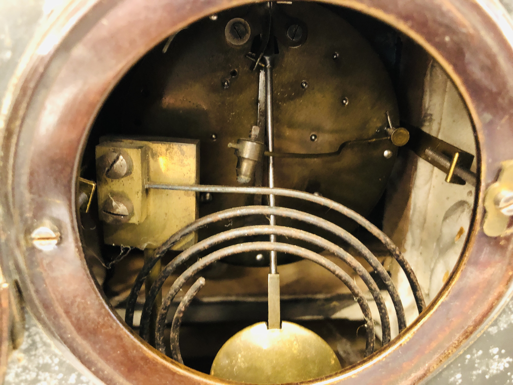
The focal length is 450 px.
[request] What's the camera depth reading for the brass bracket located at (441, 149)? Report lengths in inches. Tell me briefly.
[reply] Depth: 6.6 in.
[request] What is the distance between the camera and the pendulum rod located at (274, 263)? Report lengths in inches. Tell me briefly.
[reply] The depth is 6.1 in.
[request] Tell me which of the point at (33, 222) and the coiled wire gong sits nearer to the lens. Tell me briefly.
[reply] The point at (33, 222) is in front.
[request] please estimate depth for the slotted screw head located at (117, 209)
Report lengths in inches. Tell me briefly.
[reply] About 5.7 in from the camera.
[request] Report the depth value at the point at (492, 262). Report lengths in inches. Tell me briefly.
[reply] 4.8 in, roughly.
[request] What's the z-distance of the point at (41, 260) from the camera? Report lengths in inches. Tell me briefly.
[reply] It's 4.3 in away.
